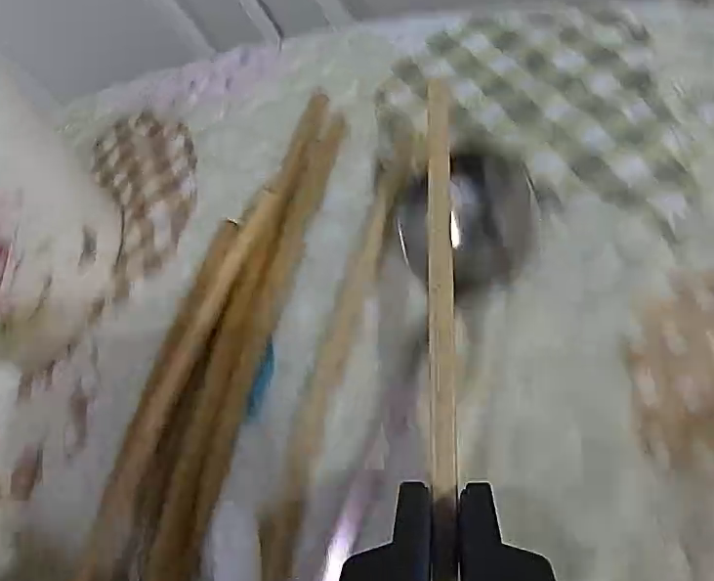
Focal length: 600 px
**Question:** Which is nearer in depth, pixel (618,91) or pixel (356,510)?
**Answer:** Pixel (356,510).

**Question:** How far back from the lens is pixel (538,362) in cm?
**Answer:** 14.0 cm.

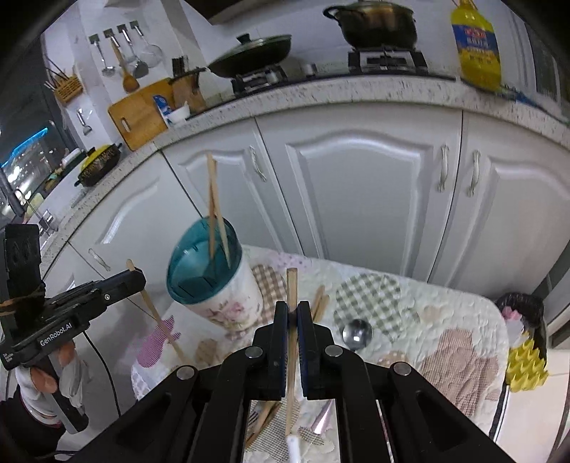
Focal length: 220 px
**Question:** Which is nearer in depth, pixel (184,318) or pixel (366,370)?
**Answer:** Pixel (366,370).

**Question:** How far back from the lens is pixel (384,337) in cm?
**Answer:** 25.5 cm.

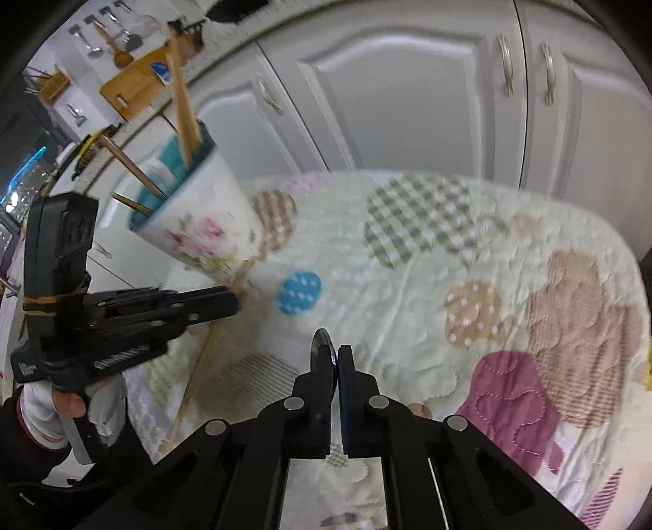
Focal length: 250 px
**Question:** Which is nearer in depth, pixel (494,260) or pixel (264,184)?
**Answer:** Pixel (494,260).

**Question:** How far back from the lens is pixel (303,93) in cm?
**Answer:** 38.3 cm.

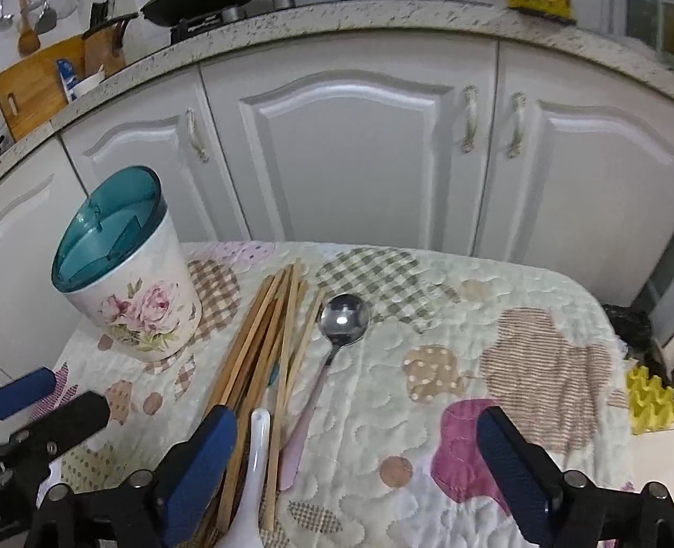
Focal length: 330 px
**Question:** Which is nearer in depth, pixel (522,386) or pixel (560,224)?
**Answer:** Pixel (522,386).

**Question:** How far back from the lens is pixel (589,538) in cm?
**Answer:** 3.5 cm.

